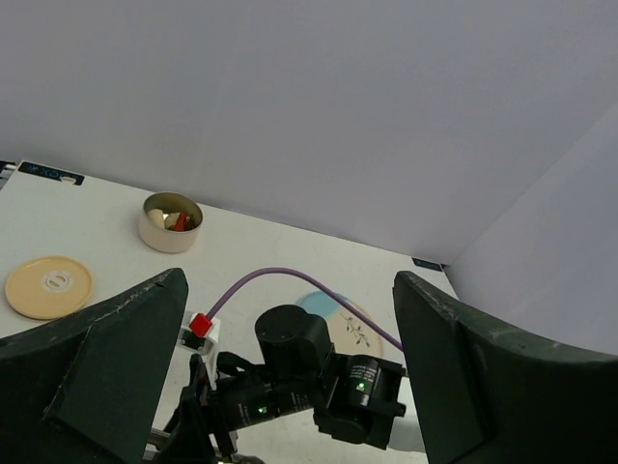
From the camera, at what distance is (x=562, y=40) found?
73.3cm

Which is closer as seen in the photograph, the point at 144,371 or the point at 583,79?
the point at 144,371

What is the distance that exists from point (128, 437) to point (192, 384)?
346 mm

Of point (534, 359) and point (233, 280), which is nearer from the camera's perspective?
point (534, 359)

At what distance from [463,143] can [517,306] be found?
43.9cm

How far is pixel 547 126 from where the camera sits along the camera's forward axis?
34.18 inches

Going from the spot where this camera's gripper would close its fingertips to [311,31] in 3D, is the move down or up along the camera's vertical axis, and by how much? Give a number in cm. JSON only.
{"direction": "up", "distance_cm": 37.6}

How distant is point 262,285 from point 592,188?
77.6 cm

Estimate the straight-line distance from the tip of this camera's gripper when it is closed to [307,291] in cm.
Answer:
69.2

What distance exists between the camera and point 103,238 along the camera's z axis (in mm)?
702

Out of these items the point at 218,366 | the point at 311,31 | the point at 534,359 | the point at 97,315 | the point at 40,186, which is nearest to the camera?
the point at 534,359

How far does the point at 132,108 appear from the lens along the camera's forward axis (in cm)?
71.4

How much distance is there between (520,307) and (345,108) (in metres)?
0.663

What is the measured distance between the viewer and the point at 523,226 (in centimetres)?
98.6

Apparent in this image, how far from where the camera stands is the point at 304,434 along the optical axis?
0.603 metres

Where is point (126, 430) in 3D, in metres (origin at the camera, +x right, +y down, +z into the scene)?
(-0.048, 0.053, 0.102)

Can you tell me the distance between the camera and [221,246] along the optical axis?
0.817 metres

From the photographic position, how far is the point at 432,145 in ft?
2.838

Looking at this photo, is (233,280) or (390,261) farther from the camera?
(390,261)

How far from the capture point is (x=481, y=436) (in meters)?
0.076

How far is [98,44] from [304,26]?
350 millimetres

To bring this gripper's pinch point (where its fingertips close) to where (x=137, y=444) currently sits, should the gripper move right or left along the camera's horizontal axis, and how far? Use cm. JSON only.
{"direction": "left", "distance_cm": 4.2}

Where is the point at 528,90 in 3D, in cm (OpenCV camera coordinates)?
(48.3, -30.9, 79.9)

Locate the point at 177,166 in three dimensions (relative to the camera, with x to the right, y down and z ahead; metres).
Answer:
(-0.268, -0.149, 0.816)

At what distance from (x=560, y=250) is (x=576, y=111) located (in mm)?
319

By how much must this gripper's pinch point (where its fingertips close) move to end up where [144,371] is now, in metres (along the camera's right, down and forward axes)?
(-0.042, 0.024, -0.036)

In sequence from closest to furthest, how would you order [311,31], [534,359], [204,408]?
[534,359] < [204,408] < [311,31]
